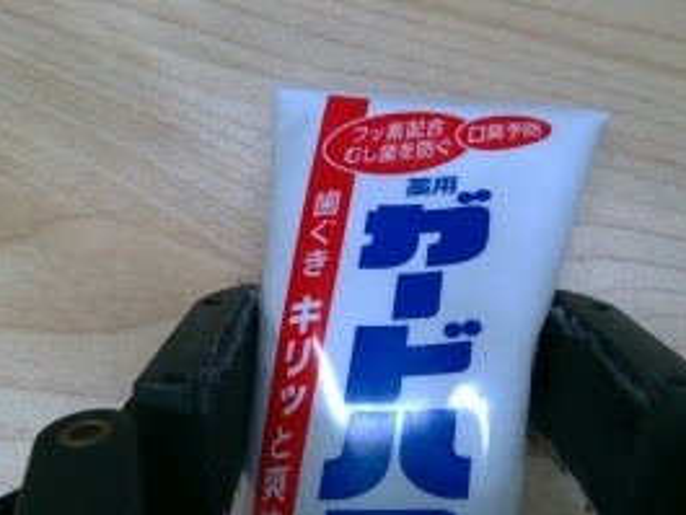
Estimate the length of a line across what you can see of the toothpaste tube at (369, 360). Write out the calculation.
True span: about 3.8 cm
Edge pixels: (260, 350), (528, 375)
Span in the image = sqrt((528 - 260)^2 + (375 - 350)^2) = 269 px
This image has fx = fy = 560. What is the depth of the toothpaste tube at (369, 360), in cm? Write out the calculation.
Distance from the camera = focal length * true span / span in the image = 560 * 3.8 / 269 = 7.9 cm
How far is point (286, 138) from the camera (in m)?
0.10
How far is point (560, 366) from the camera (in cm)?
8.4
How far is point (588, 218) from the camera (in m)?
0.11
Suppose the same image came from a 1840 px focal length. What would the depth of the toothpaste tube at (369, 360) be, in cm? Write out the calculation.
Distance from the camera = focal length * true span / span in the image = 1840 * 3.8 / 269 = 26.0 cm
